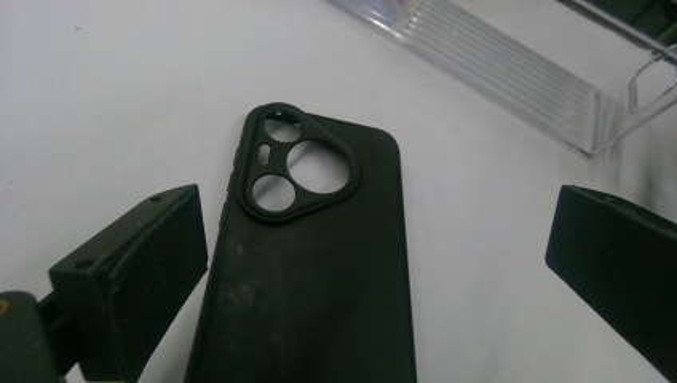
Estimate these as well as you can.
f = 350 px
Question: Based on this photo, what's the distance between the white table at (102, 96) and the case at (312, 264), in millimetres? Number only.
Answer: 124

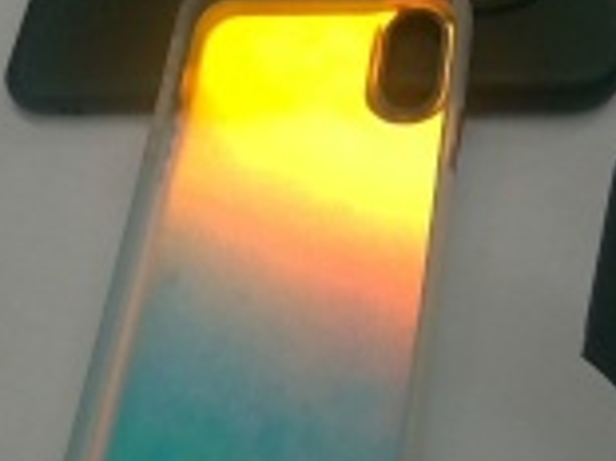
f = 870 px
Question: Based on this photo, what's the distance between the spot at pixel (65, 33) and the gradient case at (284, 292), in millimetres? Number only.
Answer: 103

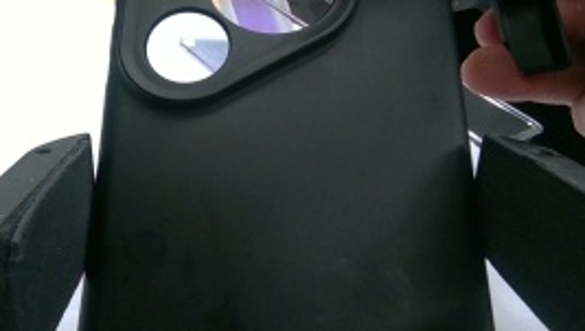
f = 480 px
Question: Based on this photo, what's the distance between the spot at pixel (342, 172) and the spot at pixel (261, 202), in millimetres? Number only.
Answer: 17

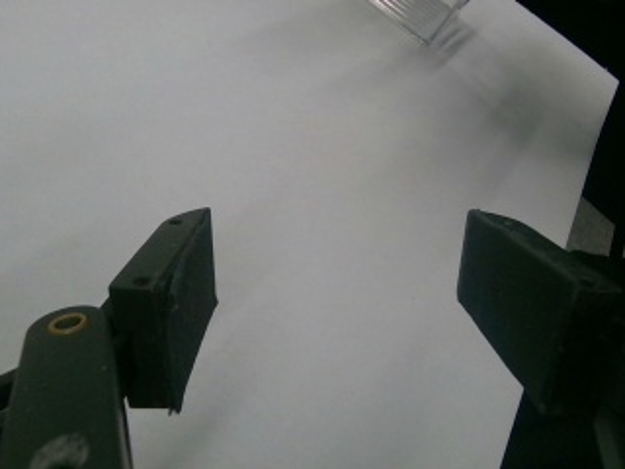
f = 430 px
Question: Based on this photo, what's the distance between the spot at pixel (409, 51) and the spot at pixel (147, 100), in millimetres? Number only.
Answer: 219

